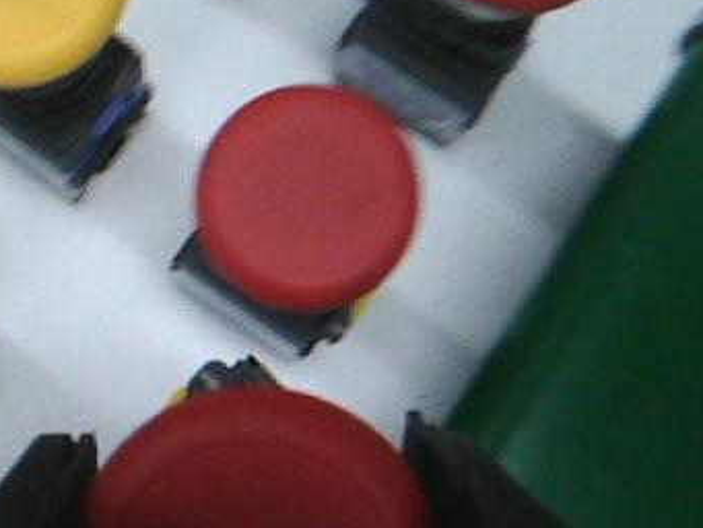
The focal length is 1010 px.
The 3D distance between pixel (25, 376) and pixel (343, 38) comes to 107 mm.
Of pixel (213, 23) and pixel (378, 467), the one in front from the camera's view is pixel (378, 467).
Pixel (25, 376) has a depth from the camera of 226 mm.
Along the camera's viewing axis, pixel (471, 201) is 252 mm out.
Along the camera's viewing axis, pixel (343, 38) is 234 mm out.
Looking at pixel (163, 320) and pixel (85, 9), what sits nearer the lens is pixel (85, 9).
